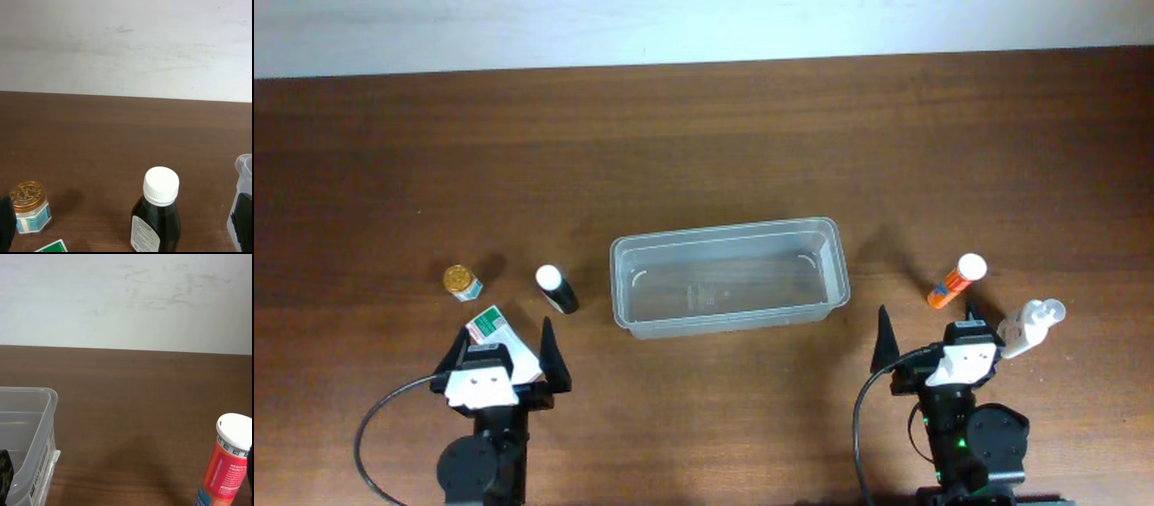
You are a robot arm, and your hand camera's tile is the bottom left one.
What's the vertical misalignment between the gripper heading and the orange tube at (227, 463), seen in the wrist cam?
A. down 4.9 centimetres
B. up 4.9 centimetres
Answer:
A.
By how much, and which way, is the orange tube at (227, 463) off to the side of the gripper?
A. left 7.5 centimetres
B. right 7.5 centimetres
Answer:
B.
